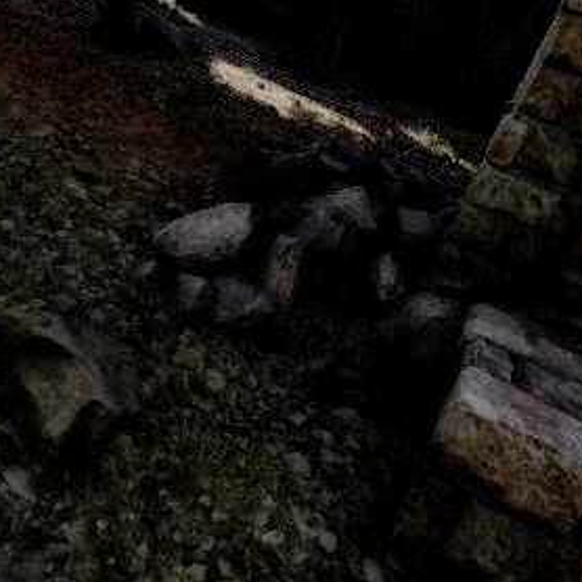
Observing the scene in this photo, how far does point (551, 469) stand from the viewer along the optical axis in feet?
13.9

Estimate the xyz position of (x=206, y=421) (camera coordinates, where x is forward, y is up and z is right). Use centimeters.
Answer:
(493, -93, -65)

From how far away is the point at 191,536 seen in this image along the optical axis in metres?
4.23

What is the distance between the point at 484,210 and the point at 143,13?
10871mm

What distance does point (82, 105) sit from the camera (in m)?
7.54

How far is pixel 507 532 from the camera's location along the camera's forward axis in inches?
176

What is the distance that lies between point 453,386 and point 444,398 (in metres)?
0.15

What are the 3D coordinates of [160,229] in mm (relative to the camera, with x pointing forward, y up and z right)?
(6157, 592, -1251)

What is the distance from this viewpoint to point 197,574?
13.3ft

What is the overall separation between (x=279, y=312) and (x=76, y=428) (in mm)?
2231

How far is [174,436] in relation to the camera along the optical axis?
185 inches

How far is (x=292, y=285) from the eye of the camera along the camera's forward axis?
586cm

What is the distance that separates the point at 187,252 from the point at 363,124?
6.82m

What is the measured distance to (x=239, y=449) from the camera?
4.85 metres

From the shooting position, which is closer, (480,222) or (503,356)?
(503,356)

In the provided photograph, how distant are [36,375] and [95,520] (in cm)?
98

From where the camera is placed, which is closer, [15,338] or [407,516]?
[15,338]

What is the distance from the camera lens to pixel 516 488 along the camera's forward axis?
4332mm

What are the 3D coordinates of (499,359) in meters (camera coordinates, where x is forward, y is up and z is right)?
(5.11, -0.45, 1.41)

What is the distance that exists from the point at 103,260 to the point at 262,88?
253 inches

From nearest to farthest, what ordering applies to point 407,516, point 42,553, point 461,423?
point 42,553
point 461,423
point 407,516

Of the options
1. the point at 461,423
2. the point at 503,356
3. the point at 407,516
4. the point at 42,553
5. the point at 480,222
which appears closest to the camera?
the point at 42,553
